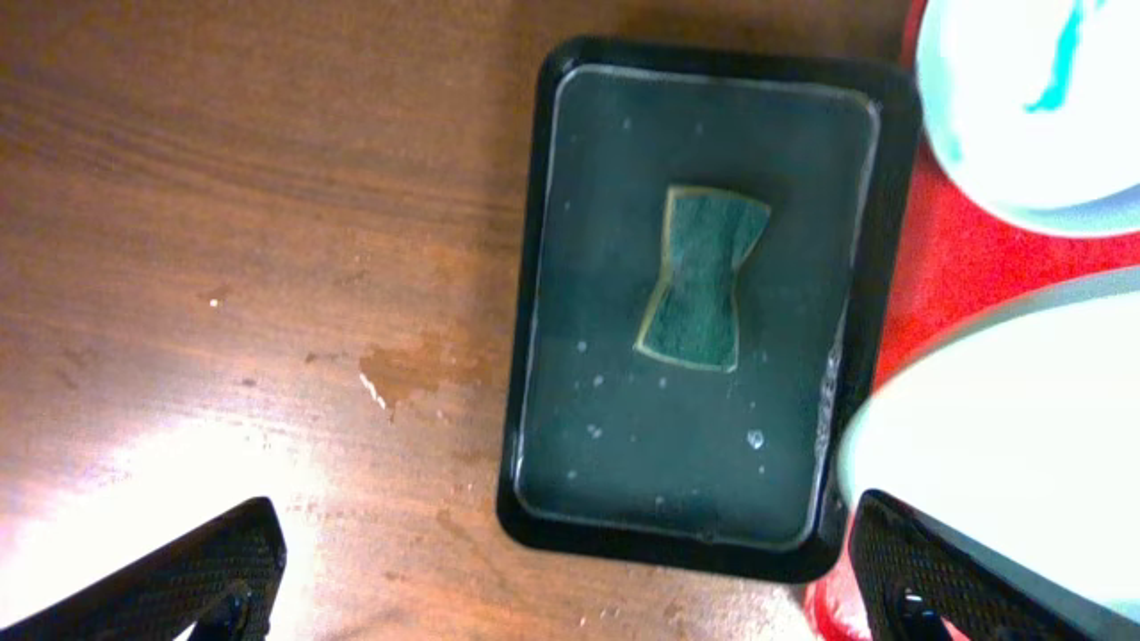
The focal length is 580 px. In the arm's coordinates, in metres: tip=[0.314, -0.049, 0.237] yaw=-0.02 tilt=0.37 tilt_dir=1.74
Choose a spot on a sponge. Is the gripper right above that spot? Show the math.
Sponge: pixel (704, 276)
Where the gripper would land: (600, 341)
Offset right in the image ≈ 0.058 m
Offset up in the image ≈ 0.038 m
Image right, in the arm's axes = (cos(yaw), sin(yaw)) = (cos(-0.02), sin(-0.02)) = (1.000, -0.020)
Image up, in the arm's axes = (-sin(yaw), cos(yaw)) = (0.020, 1.000)
Move = offset right × image right + offset up × image up = 0.058 × (1.000, -0.020) + 0.038 × (0.020, 1.000) = (0.059, 0.037) m
Goal = tip + move = (0.314, -0.049) + (0.059, 0.037) = (0.373, -0.012) m
Distance to move = √(0.059² + 0.037²) = 0.070 m
Lined up (within 0.02 m)? 0.070 ≥ 0.02, so no
